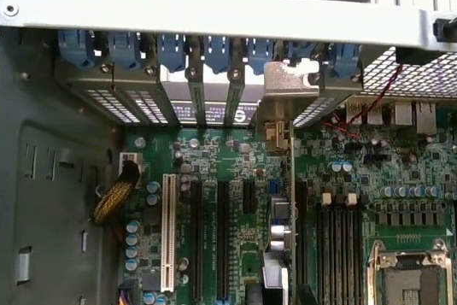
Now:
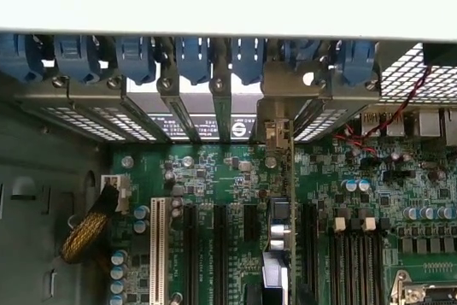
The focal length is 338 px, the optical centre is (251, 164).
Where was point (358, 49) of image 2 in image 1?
[346, 50]
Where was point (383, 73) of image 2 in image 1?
[365, 69]
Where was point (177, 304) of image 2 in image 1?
[184, 267]
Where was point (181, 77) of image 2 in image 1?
[205, 67]
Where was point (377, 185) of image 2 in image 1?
[358, 167]
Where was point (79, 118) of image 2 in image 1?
[110, 100]
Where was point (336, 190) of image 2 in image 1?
[323, 170]
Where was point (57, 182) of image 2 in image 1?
[87, 155]
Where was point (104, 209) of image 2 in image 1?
[130, 179]
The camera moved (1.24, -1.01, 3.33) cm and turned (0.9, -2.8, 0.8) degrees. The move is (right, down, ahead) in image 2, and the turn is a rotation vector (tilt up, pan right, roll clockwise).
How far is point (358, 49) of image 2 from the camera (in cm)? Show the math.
In image 1: (346, 50)
Lens distortion: small
Corrected for the turn = (346, 50) rotated by (-0.9, 2.8, -0.8) degrees = (362, 53)
Shift in x = 362 - 358 = 4 px, too small to triangulate
Depth: about 12.0 cm
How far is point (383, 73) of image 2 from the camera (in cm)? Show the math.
In image 1: (365, 69)
Lens distortion: small
Corrected for the turn = (365, 69) rotated by (-0.9, 2.8, -0.8) degrees = (382, 71)
Shift in y = 71 - 73 = -2 px, too small to triangulate
Depth: about 16.5 cm
